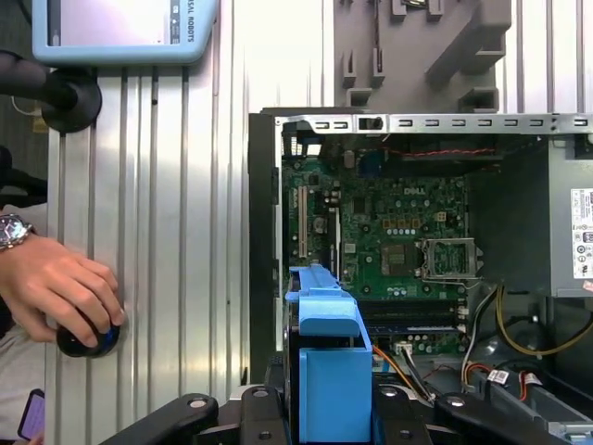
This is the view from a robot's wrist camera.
(1) The spot at <222, 391> and the spot at <336, 48>: distance, in inches? Answer in a sentence.
Solution: Going straight from the spot at <222, 391> to the spot at <336, 48> covers 18.3in.
(2) Pick the nearer of the spot at <336, 48> and the spot at <270, 268>. Answer in a sentence.
Solution: Comparing the spot at <336, 48> and the spot at <270, 268>, the smaller distance from the camera belongs to the spot at <270, 268>.
(3) depth from camera for the spot at <72, 23>
(Unit: inches) Answer in a sentence.
Solution: From the look of it, the spot at <72, 23> is 17.9in from the camera.
